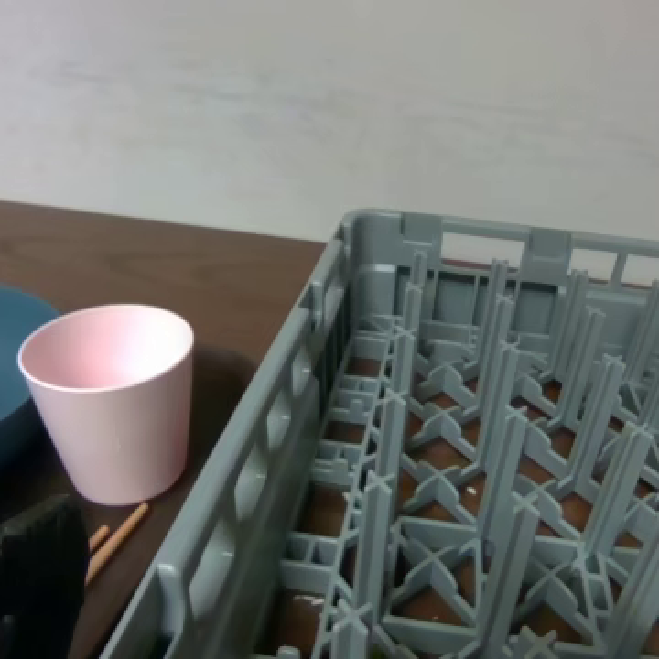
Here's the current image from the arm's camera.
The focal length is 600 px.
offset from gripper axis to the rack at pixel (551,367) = right: 0.113 m, down: 0.140 m
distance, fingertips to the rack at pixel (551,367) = 0.367 m
